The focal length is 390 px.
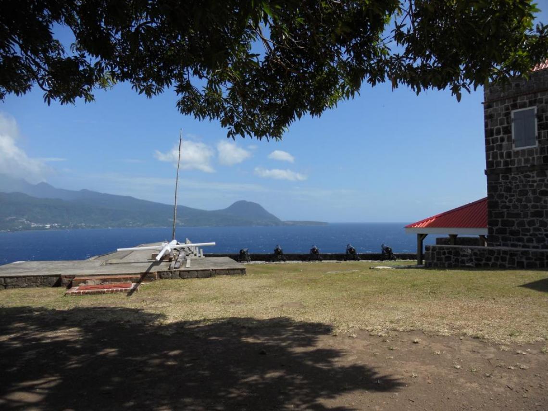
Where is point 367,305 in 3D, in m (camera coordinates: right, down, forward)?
(2.06, 2.20, 8.59)

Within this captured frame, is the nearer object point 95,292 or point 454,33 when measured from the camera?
point 454,33

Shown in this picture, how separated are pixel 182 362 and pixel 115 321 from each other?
2.86 meters

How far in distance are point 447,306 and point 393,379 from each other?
14.1ft

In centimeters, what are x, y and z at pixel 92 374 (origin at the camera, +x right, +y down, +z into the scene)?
(-228, 212, 489)

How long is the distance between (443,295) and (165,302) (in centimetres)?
681

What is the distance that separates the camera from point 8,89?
7859 millimetres

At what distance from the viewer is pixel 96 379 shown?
4766 mm

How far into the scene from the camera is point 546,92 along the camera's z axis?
15484 millimetres

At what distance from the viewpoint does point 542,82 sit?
15.5 meters

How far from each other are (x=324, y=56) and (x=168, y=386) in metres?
6.23

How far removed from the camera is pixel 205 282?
13.0 meters

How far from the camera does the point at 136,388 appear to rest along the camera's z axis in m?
4.52

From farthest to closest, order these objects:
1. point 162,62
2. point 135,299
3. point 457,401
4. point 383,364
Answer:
1. point 135,299
2. point 162,62
3. point 383,364
4. point 457,401

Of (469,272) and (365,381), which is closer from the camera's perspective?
(365,381)

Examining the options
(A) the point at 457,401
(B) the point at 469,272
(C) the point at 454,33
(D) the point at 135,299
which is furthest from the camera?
(B) the point at 469,272

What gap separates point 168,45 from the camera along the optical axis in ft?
25.1

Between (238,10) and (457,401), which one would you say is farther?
(238,10)

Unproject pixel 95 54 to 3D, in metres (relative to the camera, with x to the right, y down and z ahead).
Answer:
(-3.29, -2.79, 7.21)

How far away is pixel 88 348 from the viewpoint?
589 centimetres

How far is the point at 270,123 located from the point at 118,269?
27.6 feet

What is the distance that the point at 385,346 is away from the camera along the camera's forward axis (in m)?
5.78

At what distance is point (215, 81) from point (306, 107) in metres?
2.01
